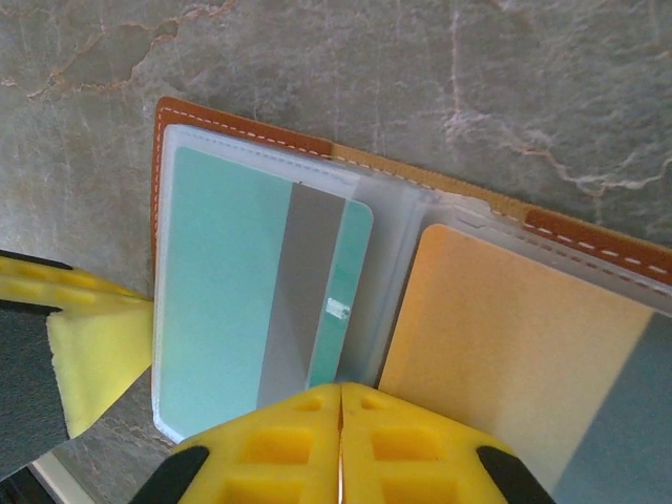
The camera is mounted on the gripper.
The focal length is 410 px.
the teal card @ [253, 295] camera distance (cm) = 9.6
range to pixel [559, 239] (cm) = 7.0
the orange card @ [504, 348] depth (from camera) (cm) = 7.0
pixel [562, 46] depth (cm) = 6.6
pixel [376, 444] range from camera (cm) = 7.0
